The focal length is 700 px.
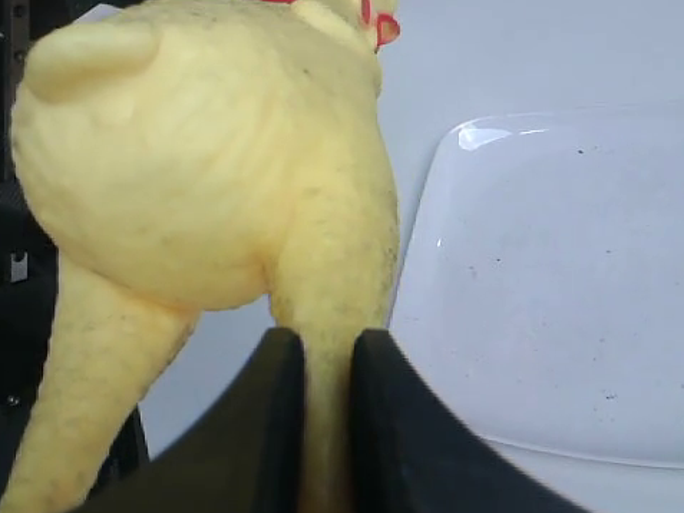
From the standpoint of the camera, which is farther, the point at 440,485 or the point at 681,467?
the point at 681,467

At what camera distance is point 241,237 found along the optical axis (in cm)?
13.3

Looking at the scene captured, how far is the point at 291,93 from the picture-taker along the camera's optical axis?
0.14 m

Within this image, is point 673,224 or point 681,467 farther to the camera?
point 673,224

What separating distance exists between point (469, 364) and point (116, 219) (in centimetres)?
34.6

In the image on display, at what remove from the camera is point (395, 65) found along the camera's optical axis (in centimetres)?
61.8

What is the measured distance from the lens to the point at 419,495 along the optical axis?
0.227 ft

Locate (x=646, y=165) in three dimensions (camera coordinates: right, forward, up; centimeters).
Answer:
(19.9, 47.0, 6.0)

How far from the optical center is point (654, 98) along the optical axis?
0.49m

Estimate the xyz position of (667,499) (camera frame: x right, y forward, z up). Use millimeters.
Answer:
(163, 370, -121)

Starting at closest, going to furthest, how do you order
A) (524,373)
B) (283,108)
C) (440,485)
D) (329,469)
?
(440,485)
(329,469)
(283,108)
(524,373)

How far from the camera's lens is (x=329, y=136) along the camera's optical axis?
14.1 cm

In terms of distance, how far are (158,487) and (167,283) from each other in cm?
7.3

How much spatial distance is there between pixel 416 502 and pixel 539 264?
414mm

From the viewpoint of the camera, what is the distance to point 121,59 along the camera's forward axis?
0.12 metres

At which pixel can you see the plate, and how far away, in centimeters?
(605,305), 43.3 centimeters

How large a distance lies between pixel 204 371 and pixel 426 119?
0.26 meters

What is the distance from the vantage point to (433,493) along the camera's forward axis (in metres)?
0.07
